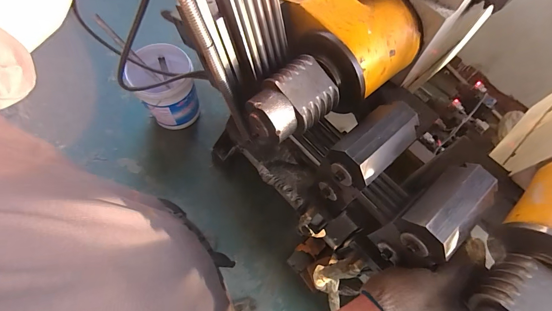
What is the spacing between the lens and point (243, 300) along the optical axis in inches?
52.48

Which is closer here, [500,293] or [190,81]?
[500,293]

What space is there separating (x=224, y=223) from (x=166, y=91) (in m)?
0.713

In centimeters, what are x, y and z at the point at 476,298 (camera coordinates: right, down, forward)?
(21.4, 15.2, 32.5)

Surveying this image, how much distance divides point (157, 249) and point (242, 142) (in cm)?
115.3

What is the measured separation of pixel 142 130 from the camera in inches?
67.43

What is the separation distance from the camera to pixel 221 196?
1.612 m

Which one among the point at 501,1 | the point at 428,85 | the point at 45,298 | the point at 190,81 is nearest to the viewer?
the point at 45,298

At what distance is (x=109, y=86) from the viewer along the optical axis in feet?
5.884

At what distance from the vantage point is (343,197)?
428mm

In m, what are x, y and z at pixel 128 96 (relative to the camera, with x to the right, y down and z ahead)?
(-0.874, -0.351, 1.807)

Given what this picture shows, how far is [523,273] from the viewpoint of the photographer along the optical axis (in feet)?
1.030

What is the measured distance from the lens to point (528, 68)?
5.190 feet

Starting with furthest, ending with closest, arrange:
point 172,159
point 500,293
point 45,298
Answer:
point 172,159 → point 500,293 → point 45,298

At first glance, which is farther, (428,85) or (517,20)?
(428,85)

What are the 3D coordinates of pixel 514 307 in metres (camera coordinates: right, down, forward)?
(0.233, 0.148, 0.297)

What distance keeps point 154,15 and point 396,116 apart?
51.85 inches

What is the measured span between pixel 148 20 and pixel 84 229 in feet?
4.410

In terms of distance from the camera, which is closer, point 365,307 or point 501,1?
point 365,307

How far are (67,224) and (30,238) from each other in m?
0.034

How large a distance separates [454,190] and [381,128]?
4.16 inches

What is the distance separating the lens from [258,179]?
1.582 meters

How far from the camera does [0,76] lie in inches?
12.58
